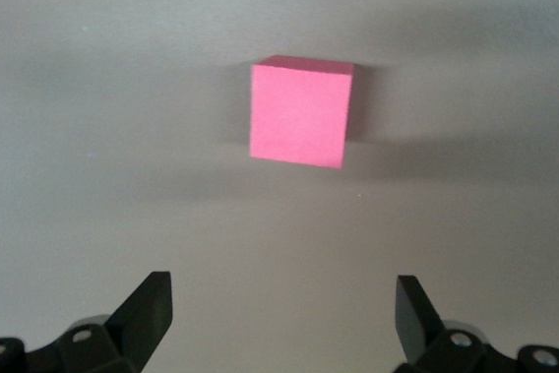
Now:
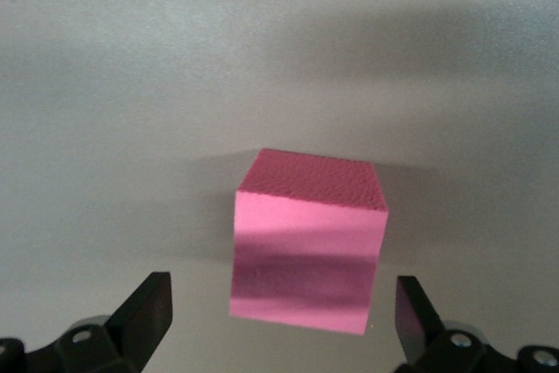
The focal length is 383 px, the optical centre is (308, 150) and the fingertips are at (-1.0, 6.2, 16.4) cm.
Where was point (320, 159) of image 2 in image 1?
[315, 60]
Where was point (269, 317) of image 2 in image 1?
[275, 157]
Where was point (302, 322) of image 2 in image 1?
[297, 159]
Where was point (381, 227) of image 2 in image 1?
[347, 86]
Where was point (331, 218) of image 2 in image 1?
[315, 81]
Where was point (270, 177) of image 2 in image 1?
[276, 62]
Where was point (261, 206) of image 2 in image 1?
[269, 74]
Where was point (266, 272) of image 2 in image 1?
[272, 123]
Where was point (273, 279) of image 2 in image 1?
[276, 128]
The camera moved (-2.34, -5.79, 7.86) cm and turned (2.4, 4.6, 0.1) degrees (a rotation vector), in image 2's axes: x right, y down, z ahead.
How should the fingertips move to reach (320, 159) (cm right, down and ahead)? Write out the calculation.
Same point in image 1: (315, 60)
Lens distortion: small
Corrected for the turn = (315, 60) rotated by (-2.4, -4.6, -0.1) degrees = (284, 77)
Shift in y = 77 - 159 = -82 px
Pixels from centre = 77 - 150 = -73 px
Depth = (focal length × move down - pixels from centre × move ahead) / shift = (383 × (-5.79) - (-73) × 7.86) / (-82) = (-2217.57 - (-573.78)) / (-82) = -1643.79 / (-82) = 20.0 cm
Right of the camera = (x - centre x) × depth / focal length = (320 - 308) × 20.0 / 383 = 0.6 cm
Down from the camera = (y - centre y) × depth / focal length = (159 - 150) × 20.0 / 383 = 0.5 cm
From the fingertips = (right, down, depth) - fingertips = (0.6, 0.5, 20.0) - (-1.0, 6.2, 16.4) = (1.6, -5.7, 3.6) cm
If I closed now, would that point be between the fingertips? no
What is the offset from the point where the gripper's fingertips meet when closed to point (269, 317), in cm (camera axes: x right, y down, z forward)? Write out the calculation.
Same point in image 1: (275, 157)
Lens distortion: small
Corrected for the turn = (275, 157) rotated by (-2.4, -4.6, -0.1) degrees = (244, 173)
Shift in y = 173 - 317 = -144 px
Pixels from centre = 173 - 150 = 23 px
Depth = (focal length × move down - pixels from centre × move ahead) / shift = (383 × (-5.79) - 23 × 7.86) / (-144) = (-2217.57 - 180.78) / (-144) = -2398.35 / (-144) = 16.7 cm
Right of the camera = (x - centre x) × depth / focal length = (269 - 308) × 16.7 / 383 = -1.7 cm
Down from the camera = (y - centre y) × depth / focal length = (317 - 150) × 16.7 / 383 = 7.3 cm
From the fingertips = (right, down, depth) - fingertips = (-1.7, 7.3, 16.7) - (-1.0, 6.2, 16.4) = (-0.7, 1.1, 0.3) cm
If I closed now, would that point be between the fingertips? maybe
